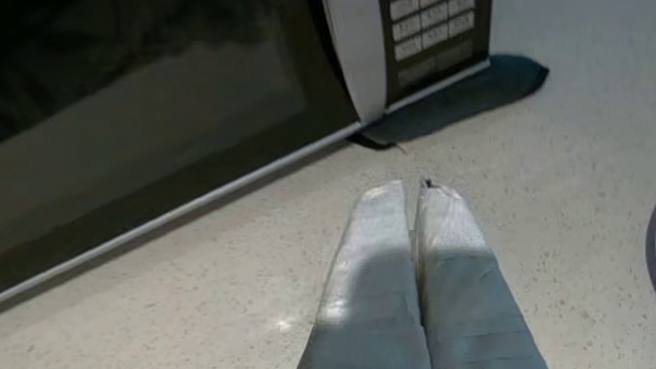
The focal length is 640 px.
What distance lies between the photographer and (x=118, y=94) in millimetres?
405

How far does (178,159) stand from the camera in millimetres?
466

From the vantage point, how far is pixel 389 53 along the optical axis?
1.534 feet

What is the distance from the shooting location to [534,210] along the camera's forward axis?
1.603ft

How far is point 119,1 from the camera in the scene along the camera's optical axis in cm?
36.1

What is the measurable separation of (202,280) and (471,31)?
283mm

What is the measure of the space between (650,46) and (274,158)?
1.109 feet

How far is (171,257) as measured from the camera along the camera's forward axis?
525 mm

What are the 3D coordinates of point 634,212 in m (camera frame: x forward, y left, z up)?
(0.474, -0.231, -0.021)

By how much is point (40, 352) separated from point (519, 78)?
1.470 feet

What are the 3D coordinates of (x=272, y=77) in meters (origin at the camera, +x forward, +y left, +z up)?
(0.446, 0.038, 0.073)

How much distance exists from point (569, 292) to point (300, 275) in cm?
20.1

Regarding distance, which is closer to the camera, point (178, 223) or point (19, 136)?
point (19, 136)

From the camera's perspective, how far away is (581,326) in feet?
1.43

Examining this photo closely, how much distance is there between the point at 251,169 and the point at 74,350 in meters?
0.20

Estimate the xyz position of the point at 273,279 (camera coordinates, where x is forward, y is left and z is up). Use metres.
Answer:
(0.497, 0.043, -0.075)

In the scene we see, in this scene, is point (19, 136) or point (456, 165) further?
point (456, 165)

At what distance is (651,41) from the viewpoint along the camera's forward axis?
554 millimetres

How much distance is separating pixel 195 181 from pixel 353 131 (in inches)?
5.21

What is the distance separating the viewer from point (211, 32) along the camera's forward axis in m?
0.40
